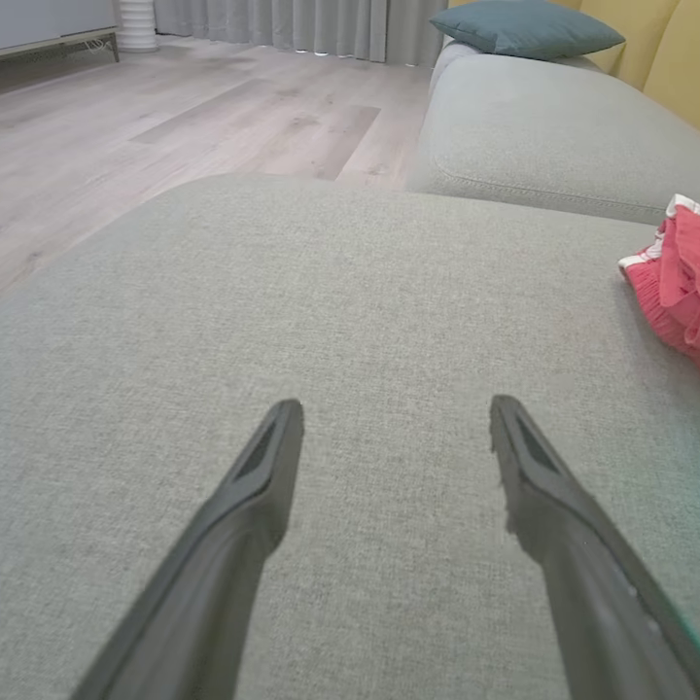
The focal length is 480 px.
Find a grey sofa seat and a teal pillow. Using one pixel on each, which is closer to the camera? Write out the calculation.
Grey sofa seat: at (546, 137), depth ≈ 67.4 cm
Teal pillow: at (525, 27), depth ≈ 142.3 cm
Compare the depths: 67.4 < 142.3
Closer to the camera: grey sofa seat
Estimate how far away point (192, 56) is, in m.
2.73
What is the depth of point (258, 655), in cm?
14.9
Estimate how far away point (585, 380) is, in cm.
24.5
